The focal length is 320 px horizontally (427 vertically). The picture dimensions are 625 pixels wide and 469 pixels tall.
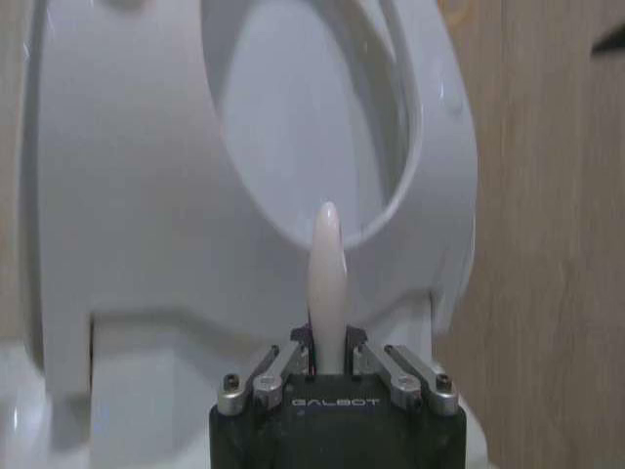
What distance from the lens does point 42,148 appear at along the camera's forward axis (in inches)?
7.08

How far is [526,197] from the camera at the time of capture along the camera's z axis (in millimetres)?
619

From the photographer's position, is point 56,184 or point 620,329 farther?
point 620,329

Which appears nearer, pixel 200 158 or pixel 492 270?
pixel 200 158

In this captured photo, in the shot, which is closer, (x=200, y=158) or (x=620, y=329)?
(x=200, y=158)

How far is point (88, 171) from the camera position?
19.1cm

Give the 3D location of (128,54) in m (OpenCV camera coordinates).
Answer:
(-0.113, -0.084, 0.194)

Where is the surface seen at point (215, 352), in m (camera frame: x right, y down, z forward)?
(-0.083, 0.074, 0.270)

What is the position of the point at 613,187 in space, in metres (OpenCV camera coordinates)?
(0.482, -0.060, 0.501)

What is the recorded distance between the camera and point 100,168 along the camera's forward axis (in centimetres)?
19.3

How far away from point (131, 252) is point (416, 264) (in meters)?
0.254

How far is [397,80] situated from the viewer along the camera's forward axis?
345 millimetres

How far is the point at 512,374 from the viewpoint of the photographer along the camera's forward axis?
64.4cm

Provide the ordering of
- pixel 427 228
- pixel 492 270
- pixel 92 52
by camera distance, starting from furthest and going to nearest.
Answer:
pixel 492 270, pixel 427 228, pixel 92 52

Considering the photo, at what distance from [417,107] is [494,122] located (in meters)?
0.474

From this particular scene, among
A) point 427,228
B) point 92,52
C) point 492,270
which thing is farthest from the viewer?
point 492,270

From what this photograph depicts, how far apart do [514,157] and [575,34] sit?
176 millimetres

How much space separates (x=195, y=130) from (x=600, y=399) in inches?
26.82

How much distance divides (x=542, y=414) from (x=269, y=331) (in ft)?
1.970

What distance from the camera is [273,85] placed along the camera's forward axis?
13.38 inches

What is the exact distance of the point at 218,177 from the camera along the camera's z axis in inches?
8.68

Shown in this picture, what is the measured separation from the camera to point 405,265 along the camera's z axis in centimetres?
31.6

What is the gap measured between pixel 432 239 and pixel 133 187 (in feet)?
0.876
